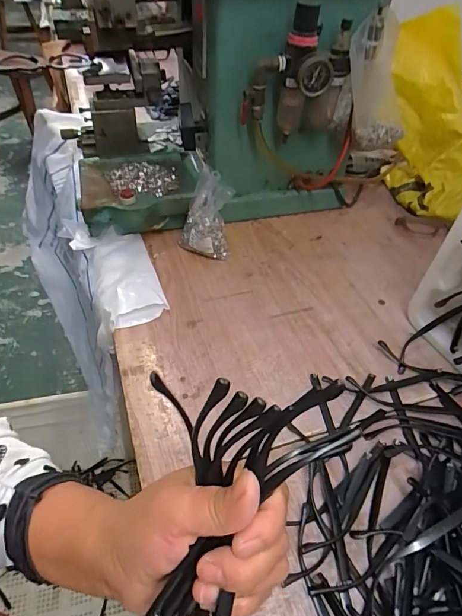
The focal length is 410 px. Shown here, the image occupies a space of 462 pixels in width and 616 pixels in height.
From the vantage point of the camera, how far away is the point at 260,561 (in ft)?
0.652

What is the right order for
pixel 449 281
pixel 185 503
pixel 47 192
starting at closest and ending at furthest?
1. pixel 185 503
2. pixel 449 281
3. pixel 47 192

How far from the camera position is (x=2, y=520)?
252mm

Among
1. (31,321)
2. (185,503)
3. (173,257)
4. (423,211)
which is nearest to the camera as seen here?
(185,503)

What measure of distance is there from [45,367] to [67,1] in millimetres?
1293

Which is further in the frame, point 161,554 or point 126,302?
point 126,302

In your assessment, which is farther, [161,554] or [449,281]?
[449,281]

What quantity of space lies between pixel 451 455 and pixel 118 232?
50.3cm

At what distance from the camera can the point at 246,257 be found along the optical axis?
60.8 centimetres

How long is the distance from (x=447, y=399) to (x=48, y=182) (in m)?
0.871

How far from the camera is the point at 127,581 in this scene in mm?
213

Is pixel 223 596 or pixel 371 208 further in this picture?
pixel 371 208

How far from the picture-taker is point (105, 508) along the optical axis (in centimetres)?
23.4

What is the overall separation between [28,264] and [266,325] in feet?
4.811

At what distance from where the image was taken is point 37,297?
1.547 metres

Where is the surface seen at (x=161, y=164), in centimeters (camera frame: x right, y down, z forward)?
(-11.6, -24.0, 68.4)

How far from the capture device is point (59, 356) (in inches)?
53.80

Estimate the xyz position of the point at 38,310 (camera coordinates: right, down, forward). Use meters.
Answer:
(-0.707, 0.007, 1.511)

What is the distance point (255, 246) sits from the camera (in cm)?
62.7

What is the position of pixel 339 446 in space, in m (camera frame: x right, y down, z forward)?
(0.055, 0.070, 0.211)

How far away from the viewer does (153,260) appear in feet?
1.966

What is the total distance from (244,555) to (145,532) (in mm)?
49

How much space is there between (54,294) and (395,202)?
808 mm
